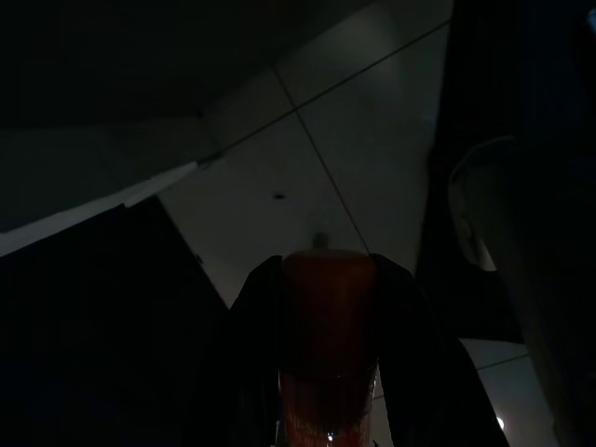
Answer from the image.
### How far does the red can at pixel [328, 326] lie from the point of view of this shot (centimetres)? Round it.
9

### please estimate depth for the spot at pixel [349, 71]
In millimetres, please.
654

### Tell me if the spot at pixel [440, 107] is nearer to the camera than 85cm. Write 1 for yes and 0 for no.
1

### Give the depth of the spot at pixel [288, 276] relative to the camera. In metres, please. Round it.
0.10

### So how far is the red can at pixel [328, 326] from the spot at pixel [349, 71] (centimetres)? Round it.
64

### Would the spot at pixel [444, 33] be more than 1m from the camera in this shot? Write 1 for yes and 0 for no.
0

